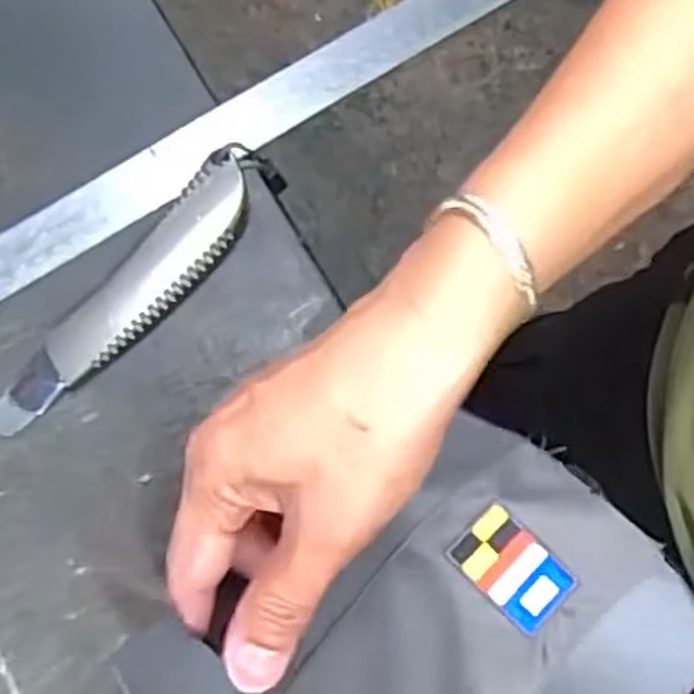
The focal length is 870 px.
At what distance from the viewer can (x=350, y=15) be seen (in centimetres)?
157.8

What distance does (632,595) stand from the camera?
0.371m

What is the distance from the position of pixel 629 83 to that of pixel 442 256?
7.6 centimetres

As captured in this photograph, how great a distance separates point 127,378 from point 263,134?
5.49 inches

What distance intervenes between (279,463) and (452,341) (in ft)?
0.217

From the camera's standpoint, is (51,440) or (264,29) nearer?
(51,440)

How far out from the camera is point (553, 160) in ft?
0.860

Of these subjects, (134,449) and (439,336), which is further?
(134,449)

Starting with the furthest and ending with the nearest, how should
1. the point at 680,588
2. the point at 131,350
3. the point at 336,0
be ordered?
the point at 336,0, the point at 131,350, the point at 680,588

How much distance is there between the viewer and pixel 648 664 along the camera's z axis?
1.204ft

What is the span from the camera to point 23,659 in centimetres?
37.4

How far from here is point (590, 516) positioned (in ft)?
1.213

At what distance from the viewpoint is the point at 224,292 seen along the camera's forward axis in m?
0.415

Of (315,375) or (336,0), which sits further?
(336,0)

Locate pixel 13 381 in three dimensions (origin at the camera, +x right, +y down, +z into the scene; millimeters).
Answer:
(-154, 16, 403)

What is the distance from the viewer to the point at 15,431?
0.398m

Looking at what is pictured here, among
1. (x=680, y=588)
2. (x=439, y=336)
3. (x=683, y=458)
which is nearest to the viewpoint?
(x=439, y=336)

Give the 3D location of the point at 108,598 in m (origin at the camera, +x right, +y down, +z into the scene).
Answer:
(-0.104, 0.109, 0.379)

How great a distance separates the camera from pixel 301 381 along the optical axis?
276 mm

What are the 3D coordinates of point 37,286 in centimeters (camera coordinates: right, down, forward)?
(-14.8, -2.9, 41.6)

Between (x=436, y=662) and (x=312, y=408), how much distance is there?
138 millimetres

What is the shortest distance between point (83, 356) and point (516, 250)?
8.60 inches

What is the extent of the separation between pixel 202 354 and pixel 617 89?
0.226m
